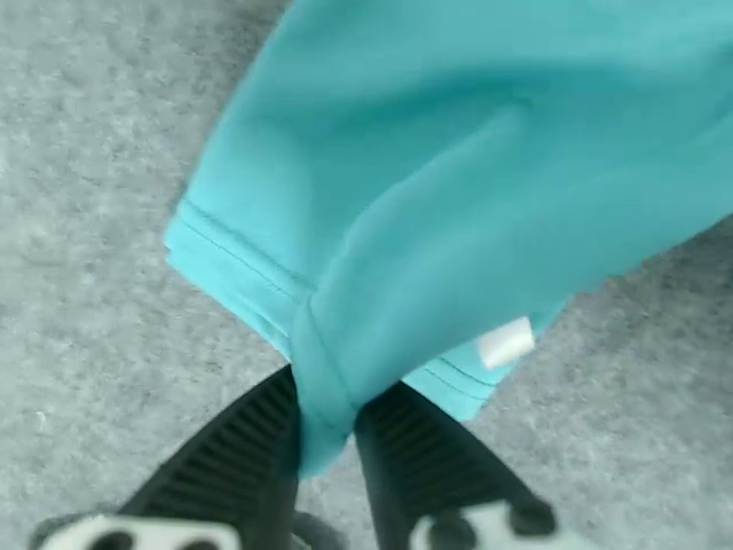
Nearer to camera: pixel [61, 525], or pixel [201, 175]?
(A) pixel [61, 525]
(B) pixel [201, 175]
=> (B)
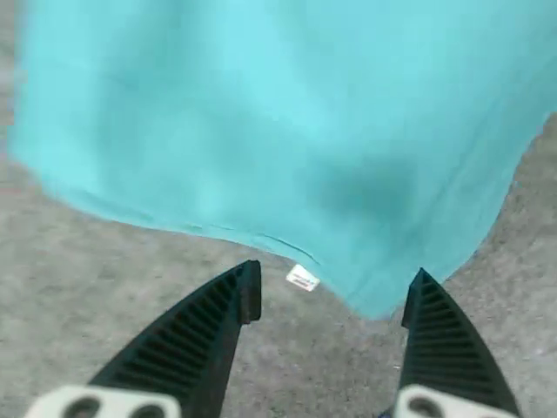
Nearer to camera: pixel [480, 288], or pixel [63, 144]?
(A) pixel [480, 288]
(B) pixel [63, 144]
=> (B)
